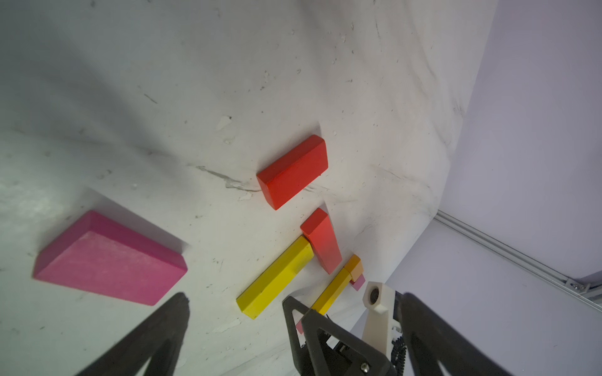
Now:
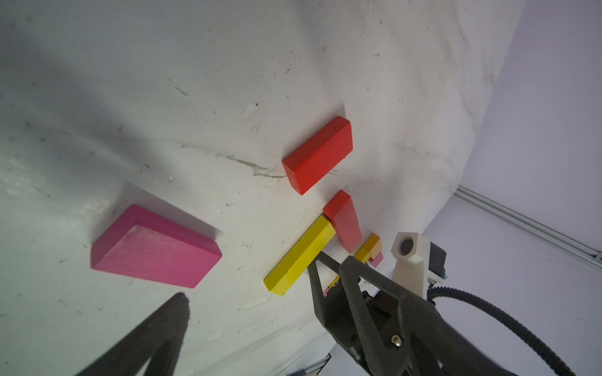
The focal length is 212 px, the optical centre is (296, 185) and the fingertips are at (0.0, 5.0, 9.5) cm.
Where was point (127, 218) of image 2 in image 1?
[81, 224]
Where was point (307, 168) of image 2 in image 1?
[281, 182]
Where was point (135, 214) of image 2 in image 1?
[91, 220]
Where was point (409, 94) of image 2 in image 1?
[383, 119]
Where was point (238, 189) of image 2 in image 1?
[209, 201]
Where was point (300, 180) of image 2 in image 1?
[274, 194]
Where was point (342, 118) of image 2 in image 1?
[318, 137]
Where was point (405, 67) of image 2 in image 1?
[378, 94]
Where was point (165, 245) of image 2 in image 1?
[122, 255]
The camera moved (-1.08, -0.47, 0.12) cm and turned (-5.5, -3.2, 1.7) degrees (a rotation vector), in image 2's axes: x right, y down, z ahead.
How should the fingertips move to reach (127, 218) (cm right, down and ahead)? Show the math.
In image 1: (81, 224)
Lens distortion: small
Without the rotation = (81, 224) rotated by (5.5, 3.2, -1.7) degrees = (107, 208)
Parallax in x = 107 - 127 = -20 px
Pixels from centre = 107 - 296 = -189 px
Depth = (focal length × move right - pixels from centre × move ahead) / parallax = (212 × (-1.08) - (-189) × 0.12) / (-20) = (-228.96 - (-22.68)) / (-20) = -206.28 / (-20) = 10.3 cm
Right of the camera = (x - centre x) × depth / focal length = (127 - 296) × 10.3 / 212 = -8.2 cm
Down from the camera = (y - centre y) × depth / focal length = (218 - 185) × 10.3 / 212 = 1.6 cm
Offset = (right, down, depth) - fingertips = (-8.2, 1.6, 10.3) - (0.0, 5.0, 9.5) = (-8.2, -3.4, 0.8) cm
Between the fingers? no
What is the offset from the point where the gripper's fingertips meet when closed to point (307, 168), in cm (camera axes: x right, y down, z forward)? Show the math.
In image 1: (281, 182)
Lens distortion: small
Without the rotation = (281, 182) rotated by (5.5, 3.2, -1.7) degrees = (292, 162)
Parallax in x = 292 - 307 = -15 px
Pixels from centre = 292 - 296 = -4 px
Depth = (focal length × move right - pixels from centre × move ahead) / parallax = (212 × (-1.08) - (-4) × 0.12) / (-15) = (-228.96 - (-0.48)) / (-15) = -228.48 / (-15) = 15.2 cm
Right of the camera = (x - centre x) × depth / focal length = (307 - 296) × 15.2 / 212 = 0.8 cm
Down from the camera = (y - centre y) × depth / focal length = (168 - 185) × 15.2 / 212 = -1.2 cm
Offset = (right, down, depth) - fingertips = (0.8, -1.2, 15.2) - (0.0, 5.0, 9.5) = (0.8, -6.2, 5.7) cm
Between the fingers? no
